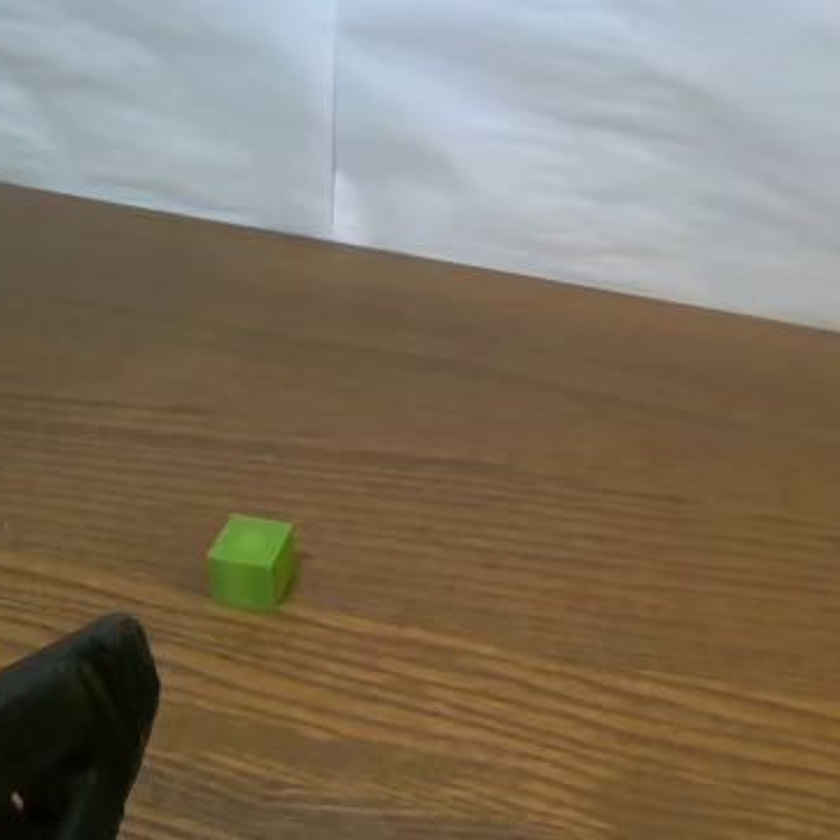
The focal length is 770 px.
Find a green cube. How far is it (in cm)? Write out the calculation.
Position in the image: (250, 556)
Opposite edges: (208, 555), (293, 570)
Apparent size = sqrt((293 - 208)^2 + (570 - 555)^2) = 86 px
True size ≈ 3.4 cm
Depth = focal length * true size / apparent size = 770 * 3.4 / 86 = 30.4 cm
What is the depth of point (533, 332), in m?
0.557
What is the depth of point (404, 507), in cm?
37.8
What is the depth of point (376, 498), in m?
0.382
